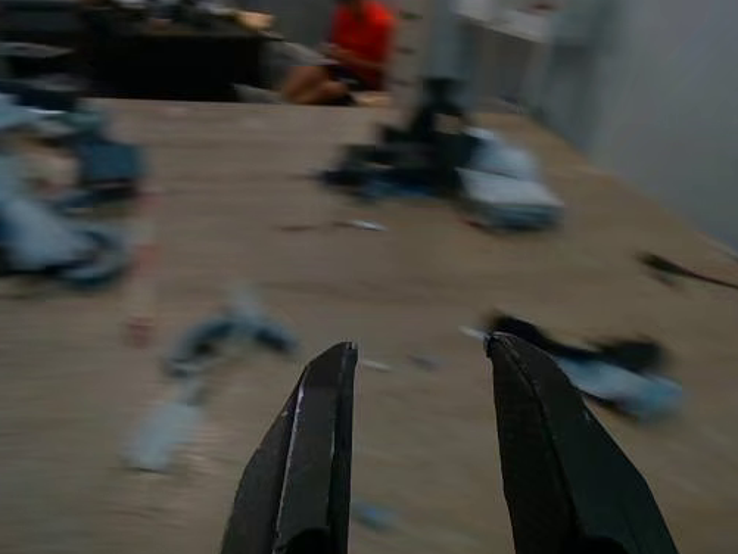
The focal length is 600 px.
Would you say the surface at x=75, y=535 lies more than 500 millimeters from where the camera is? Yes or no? no
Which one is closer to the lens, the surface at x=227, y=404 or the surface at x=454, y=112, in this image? the surface at x=227, y=404
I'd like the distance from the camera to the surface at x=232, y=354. 321 millimeters
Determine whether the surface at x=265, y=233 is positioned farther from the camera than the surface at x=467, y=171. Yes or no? no
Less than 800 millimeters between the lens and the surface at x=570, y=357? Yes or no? yes
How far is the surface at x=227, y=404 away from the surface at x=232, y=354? 35 millimeters
